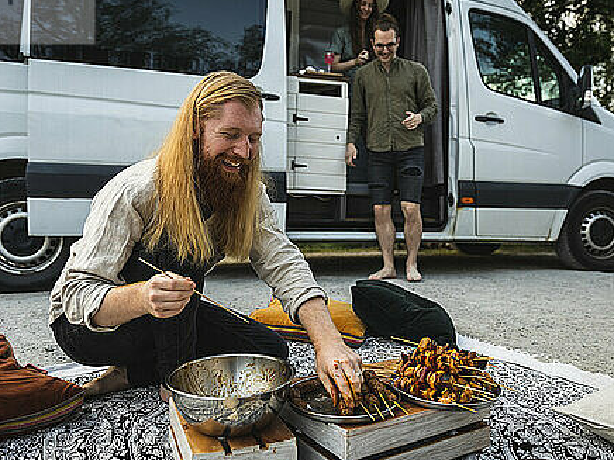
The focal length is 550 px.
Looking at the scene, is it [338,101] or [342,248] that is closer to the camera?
[338,101]

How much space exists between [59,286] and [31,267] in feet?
7.75

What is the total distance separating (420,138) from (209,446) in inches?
142

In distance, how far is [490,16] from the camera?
4.80 m

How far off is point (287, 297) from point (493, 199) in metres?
3.51

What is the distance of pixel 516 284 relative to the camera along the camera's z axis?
4.50m

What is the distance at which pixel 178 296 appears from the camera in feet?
4.20

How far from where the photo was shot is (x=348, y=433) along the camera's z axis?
122 cm

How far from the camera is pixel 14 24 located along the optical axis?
3.42m

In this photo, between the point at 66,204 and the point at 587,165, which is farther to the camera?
the point at 587,165

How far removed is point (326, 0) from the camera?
18.3 feet

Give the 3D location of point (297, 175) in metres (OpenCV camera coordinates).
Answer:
(-0.07, -0.43, 4.31)

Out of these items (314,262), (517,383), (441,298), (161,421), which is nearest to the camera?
(161,421)

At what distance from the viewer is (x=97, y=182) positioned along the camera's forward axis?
3541 mm

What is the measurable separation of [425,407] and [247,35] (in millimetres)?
3259

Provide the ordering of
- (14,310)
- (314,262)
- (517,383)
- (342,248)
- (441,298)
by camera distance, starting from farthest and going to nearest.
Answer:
1. (342,248)
2. (314,262)
3. (441,298)
4. (14,310)
5. (517,383)

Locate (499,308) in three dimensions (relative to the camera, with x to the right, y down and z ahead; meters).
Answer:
(1.22, 0.50, 3.54)

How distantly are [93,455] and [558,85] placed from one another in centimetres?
498

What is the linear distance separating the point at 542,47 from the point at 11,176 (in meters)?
4.49

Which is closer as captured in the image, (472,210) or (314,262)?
(472,210)

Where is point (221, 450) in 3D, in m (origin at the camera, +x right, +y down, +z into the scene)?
(-0.18, 0.48, 1.20)

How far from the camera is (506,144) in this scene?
474 centimetres

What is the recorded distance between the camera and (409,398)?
139 cm
